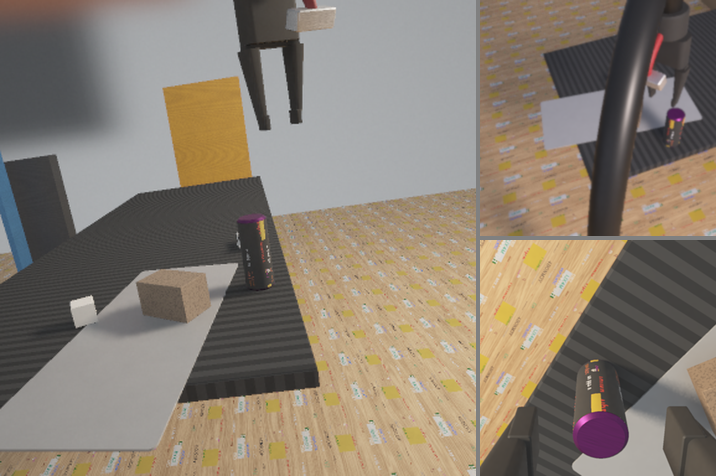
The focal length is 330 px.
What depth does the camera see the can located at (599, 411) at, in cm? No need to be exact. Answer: approximately 30 centimeters
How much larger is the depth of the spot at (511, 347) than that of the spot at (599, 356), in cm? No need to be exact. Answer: approximately 92 centimeters
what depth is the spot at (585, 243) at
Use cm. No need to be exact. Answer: approximately 121 centimeters
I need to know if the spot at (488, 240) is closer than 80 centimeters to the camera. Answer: no
